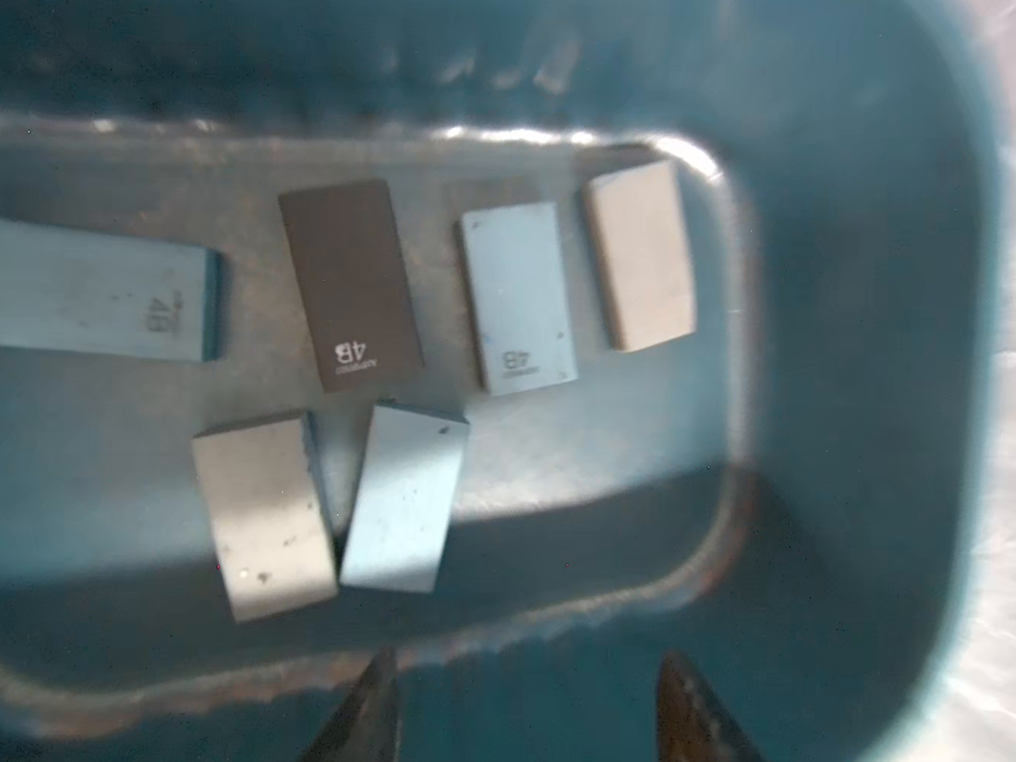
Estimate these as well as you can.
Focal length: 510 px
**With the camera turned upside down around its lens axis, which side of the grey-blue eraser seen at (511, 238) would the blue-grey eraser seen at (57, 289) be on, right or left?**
right

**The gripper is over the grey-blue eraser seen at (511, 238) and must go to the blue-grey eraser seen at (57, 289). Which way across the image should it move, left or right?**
left

